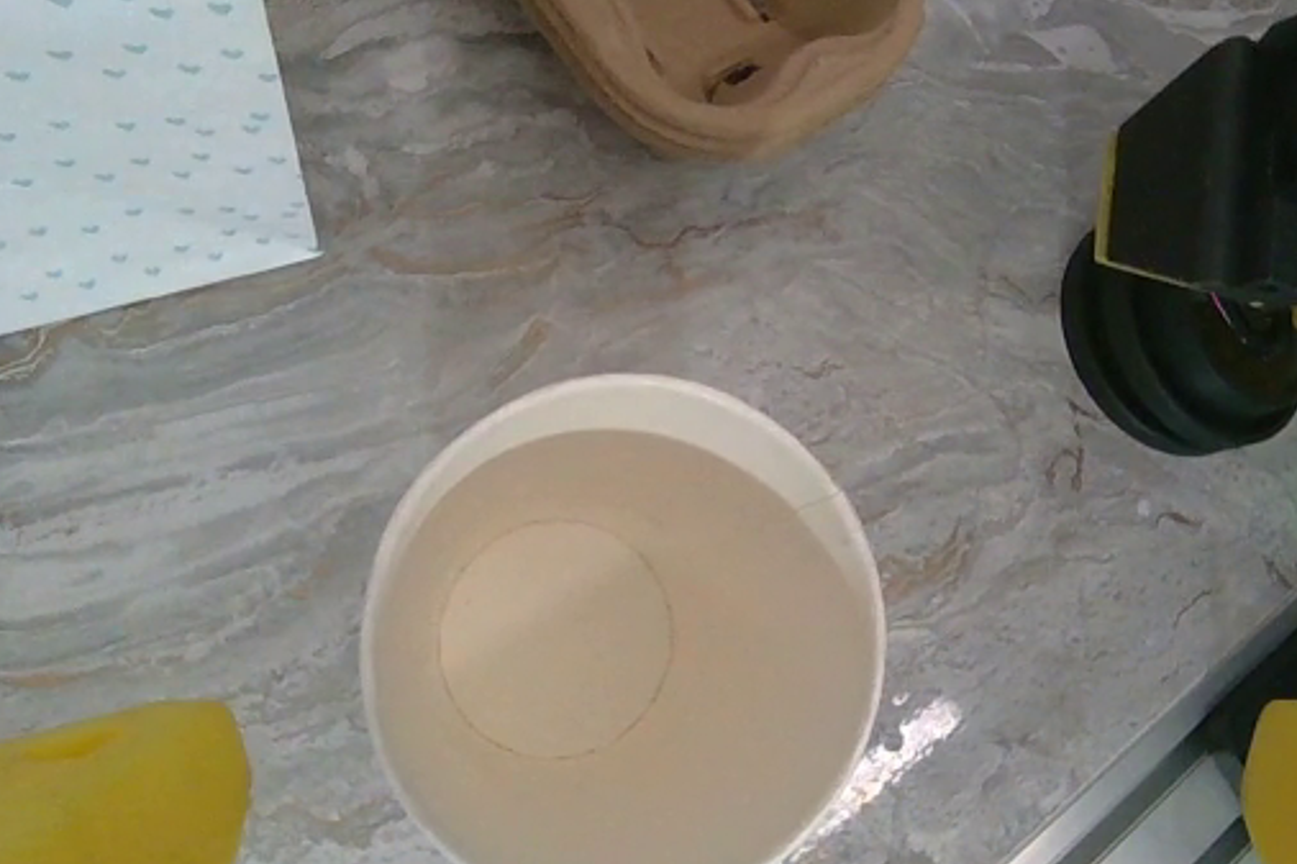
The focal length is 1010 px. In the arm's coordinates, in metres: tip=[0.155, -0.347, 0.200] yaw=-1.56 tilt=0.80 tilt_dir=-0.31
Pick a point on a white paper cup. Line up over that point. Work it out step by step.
White paper cup: pixel (624, 647)
Where the gripper would land: (526, 717)
Offset right in the image: about 0.024 m
Offset up in the image: about 0.018 m
Image right, in the arm's axes = (cos(yaw), sin(yaw)) = (cos(-1.56), sin(-1.56)) = (0.011, -1.000)
Image up, in the arm's axes = (-sin(yaw), cos(yaw)) = (1.000, 0.011)
Move = offset right * image right + offset up * image up = 0.024 * (0.011, -1.000) + 0.018 * (1.000, 0.011) = (0.018, -0.024) m
New position = tip + move = (0.155, -0.347) + (0.018, -0.024) = (0.173, -0.371) m
Length of the move = sqrt(0.018^2 + (-0.024)^2) = 0.030 m
Lined up before the move (within 0.02 m)? 0.030 >= 0.02, so no
